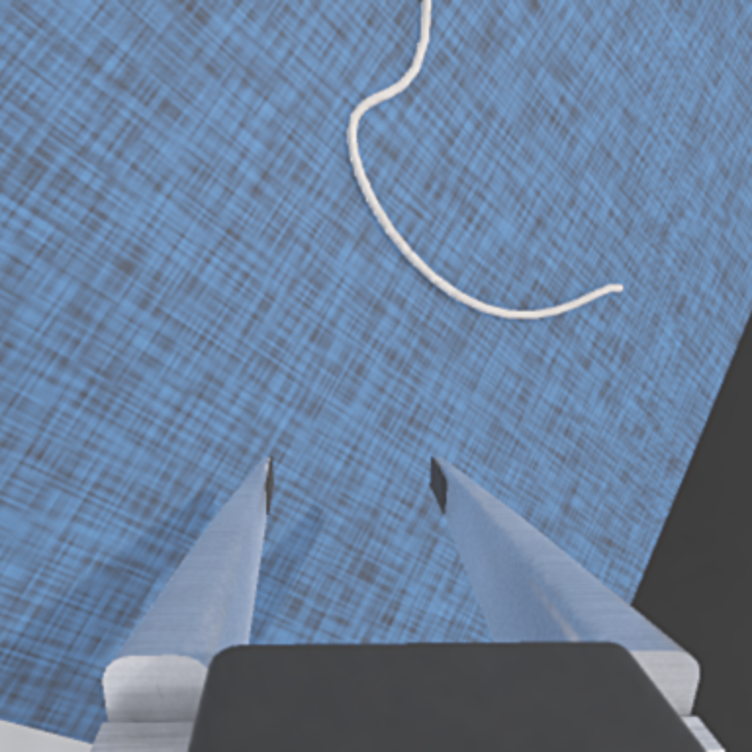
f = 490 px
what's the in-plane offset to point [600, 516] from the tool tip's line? Aligning the claw with point [600, 516] in the end effector's frame takes 151 mm right and 77 mm down.
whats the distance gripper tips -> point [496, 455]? Point [496, 455] is located 117 mm from the end effector's fingertips.
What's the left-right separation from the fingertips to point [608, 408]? The left-right offset of point [608, 408] with respect to the end effector is 155 mm right.
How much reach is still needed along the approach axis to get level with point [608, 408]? To be level with point [608, 408], the gripper must still advance 114 mm.
